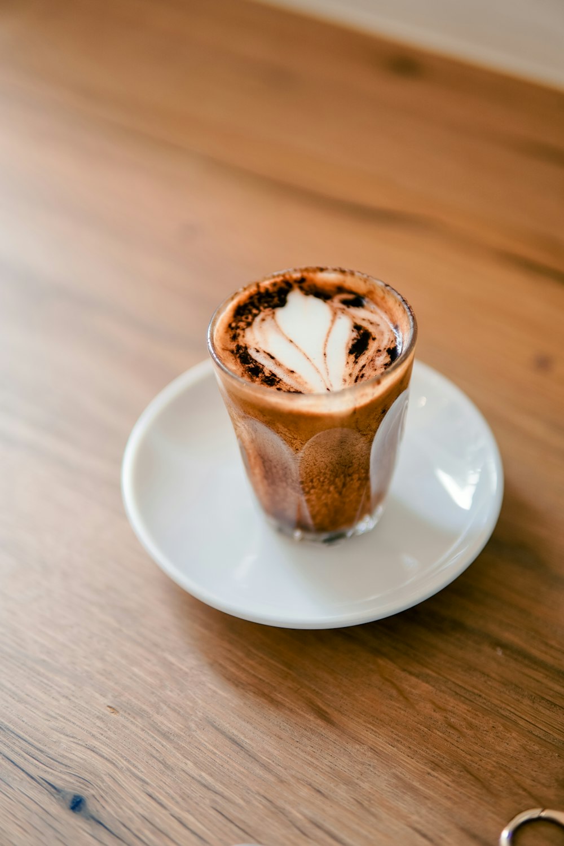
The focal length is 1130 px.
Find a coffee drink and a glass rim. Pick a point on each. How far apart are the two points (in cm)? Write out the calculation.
Coffee drink: at (317, 394), depth ≈ 38.5 cm
Glass rim: at (315, 393), depth ≈ 39.1 cm
Offset across the image ≈ 0.1 cm
Depth offset = 39.1 - 38.5 = 0.6 cm
Total distance = √(offset across the image² + depth offset²) = √(0.1² + 0.6²) = 0.6 cm
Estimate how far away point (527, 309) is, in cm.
52.2
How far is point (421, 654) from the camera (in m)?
0.401
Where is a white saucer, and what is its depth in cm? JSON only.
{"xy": [291, 572], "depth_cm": 42.1}
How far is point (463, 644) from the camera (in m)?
0.402
